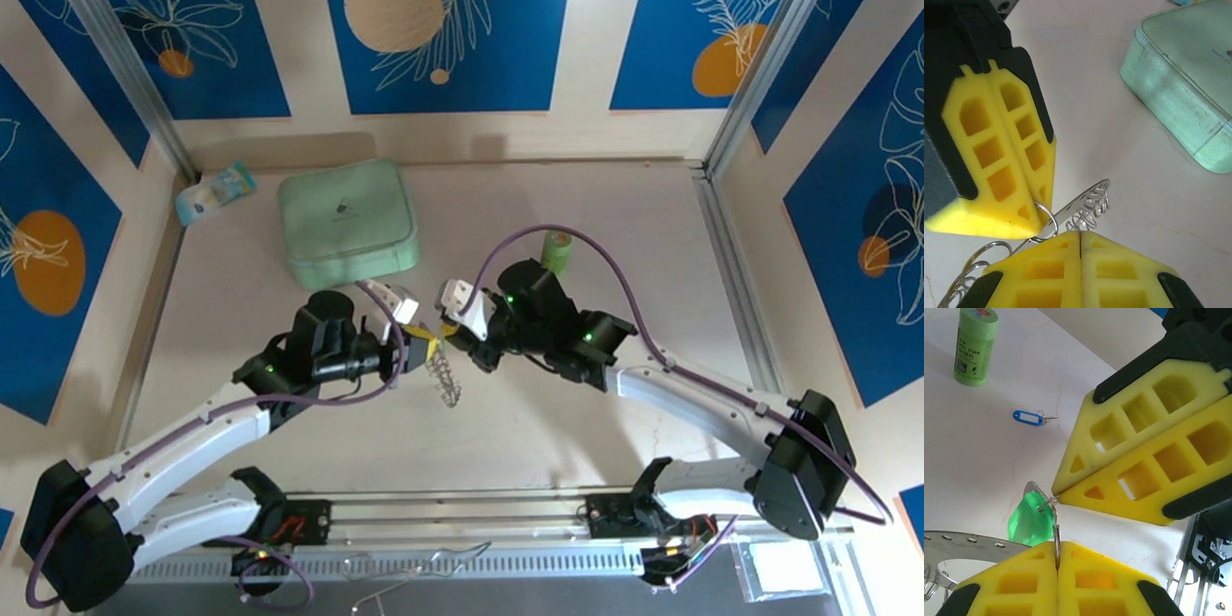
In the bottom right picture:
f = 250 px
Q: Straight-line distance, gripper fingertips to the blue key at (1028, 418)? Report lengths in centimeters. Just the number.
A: 33.0
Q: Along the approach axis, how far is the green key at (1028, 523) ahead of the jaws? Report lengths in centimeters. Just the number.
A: 3.0
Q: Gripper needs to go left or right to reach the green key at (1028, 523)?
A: left
